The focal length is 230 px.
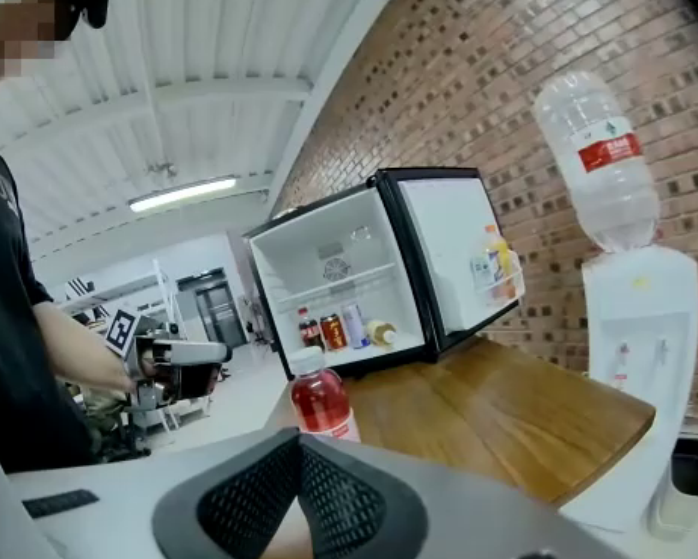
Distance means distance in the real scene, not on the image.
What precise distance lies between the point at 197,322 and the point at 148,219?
1.940 metres

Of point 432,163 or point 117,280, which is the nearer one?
point 432,163

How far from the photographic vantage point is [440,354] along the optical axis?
23.36 inches

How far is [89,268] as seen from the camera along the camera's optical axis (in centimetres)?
203.8

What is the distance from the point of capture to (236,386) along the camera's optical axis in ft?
9.687

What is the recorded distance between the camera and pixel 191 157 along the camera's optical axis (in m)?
2.109

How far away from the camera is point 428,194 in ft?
1.981

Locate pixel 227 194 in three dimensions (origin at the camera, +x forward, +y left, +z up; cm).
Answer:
(301.3, 172.6, 132.5)

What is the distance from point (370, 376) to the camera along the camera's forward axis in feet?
1.946

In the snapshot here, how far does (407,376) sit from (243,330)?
5048mm

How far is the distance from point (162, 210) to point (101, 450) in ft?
9.982

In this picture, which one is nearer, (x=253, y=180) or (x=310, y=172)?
(x=310, y=172)

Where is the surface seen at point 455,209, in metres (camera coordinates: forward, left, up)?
(0.635, -0.299, 0.198)

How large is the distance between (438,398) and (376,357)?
0.224m

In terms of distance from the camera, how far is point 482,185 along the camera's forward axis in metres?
0.720

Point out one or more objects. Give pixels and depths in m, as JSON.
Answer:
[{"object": "red bottle", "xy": [322, 401], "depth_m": 0.225}]

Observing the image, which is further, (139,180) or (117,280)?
(117,280)

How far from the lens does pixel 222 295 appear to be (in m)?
4.567
